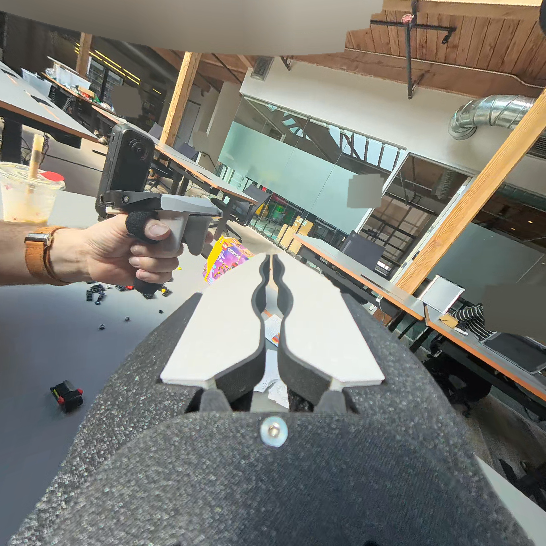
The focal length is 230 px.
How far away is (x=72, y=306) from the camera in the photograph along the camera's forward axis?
0.393 meters

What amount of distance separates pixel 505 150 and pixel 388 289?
1.539 m

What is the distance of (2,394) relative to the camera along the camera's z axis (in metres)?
0.254

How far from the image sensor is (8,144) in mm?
1354

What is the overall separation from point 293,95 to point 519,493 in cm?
550.8

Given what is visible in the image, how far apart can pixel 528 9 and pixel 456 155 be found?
1.450 meters

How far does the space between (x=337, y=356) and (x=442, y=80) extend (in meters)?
4.675

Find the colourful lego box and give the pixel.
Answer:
[227, 263]

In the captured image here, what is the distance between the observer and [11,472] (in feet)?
0.693

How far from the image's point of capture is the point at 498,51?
2613mm

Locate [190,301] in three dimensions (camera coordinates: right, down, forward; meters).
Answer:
(-0.032, 0.011, 0.090)

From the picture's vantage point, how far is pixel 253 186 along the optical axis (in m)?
3.782

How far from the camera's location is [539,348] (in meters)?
1.508

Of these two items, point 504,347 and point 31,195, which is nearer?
point 31,195

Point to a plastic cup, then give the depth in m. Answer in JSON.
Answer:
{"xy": [26, 192], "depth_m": 0.442}

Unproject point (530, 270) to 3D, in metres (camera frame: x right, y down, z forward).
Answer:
(3.212, -0.027, 2.861)

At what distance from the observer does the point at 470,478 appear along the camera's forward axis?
4.6cm

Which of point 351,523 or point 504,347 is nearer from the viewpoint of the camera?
point 351,523

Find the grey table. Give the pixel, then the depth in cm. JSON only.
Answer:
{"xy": [35, 339], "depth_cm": 31.8}

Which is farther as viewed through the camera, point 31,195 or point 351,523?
point 31,195
